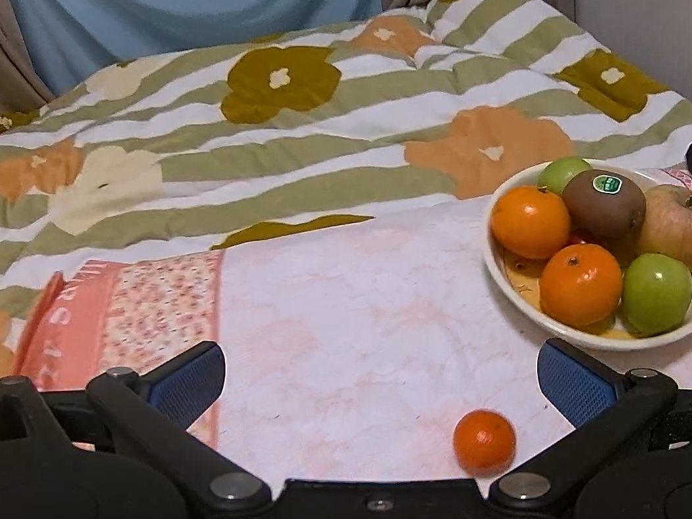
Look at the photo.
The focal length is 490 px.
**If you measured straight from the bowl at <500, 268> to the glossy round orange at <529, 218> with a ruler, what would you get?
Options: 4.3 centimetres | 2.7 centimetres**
4.3 centimetres

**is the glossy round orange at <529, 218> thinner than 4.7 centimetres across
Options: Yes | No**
No

